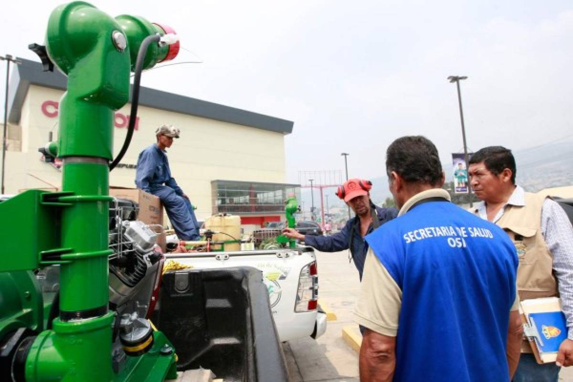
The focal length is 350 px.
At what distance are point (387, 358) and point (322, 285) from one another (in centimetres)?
795

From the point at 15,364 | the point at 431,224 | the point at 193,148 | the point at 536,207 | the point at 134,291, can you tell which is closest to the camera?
the point at 15,364

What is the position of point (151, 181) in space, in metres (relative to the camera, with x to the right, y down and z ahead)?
(-1.68, -0.12, 4.29)

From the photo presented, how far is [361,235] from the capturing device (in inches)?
148

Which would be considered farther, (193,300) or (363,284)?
(193,300)

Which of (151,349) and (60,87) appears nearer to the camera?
(151,349)

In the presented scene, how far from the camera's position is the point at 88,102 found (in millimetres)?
1149

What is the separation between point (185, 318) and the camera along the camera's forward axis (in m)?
2.34

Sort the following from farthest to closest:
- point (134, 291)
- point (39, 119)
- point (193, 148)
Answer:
point (193, 148), point (39, 119), point (134, 291)

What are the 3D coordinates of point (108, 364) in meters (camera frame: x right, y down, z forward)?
(-0.59, 0.58, 1.15)

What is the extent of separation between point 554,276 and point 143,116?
37.1 metres

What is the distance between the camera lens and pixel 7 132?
91.0ft

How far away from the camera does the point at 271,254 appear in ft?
11.7

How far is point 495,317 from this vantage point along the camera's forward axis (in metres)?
1.57

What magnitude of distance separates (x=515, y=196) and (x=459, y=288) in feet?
4.33

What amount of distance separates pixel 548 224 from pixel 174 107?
125 feet

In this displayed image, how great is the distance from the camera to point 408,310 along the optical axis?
1.47m

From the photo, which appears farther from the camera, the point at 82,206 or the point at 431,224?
the point at 431,224

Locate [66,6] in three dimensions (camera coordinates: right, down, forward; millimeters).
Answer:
(-740, -621, 1161)

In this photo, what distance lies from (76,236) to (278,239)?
3.91 metres

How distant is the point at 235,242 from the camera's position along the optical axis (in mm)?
5047

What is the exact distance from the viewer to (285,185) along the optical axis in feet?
145

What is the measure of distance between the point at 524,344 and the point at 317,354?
9.72 feet
